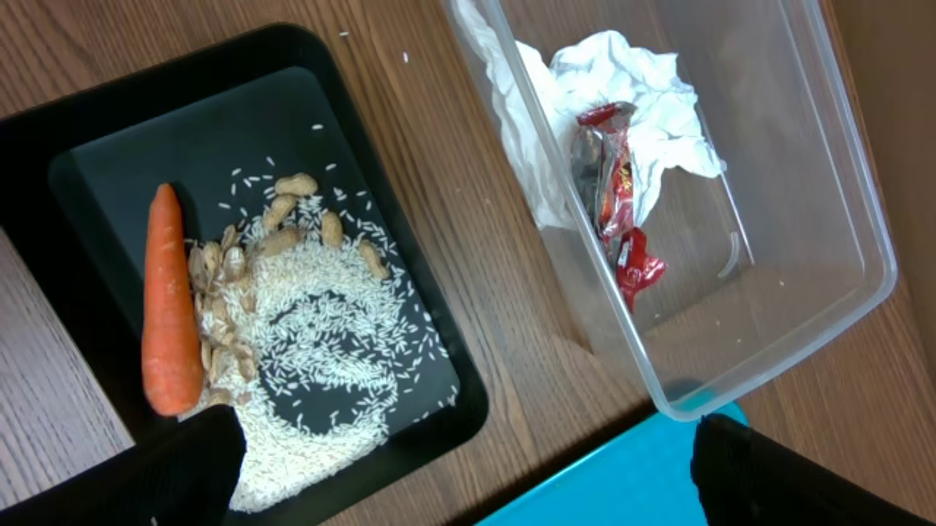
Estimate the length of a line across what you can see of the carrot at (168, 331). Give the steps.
True span ≈ 12.7 cm
Edges: (155, 197), (176, 413)
Span in the image = √((176 − 155)² + (413 − 197)²) = 217 px
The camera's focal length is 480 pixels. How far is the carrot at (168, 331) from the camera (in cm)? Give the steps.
Distance from the camera = focal length × true span / span in the image = 480 × 12.7 / 217 = 28.1 cm
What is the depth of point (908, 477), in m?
0.450
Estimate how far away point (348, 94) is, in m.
0.288
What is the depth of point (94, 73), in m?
0.272
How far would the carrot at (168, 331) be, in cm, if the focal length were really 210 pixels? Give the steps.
Distance from the camera = focal length × true span / span in the image = 210 × 12.7 / 217 = 12.3 cm
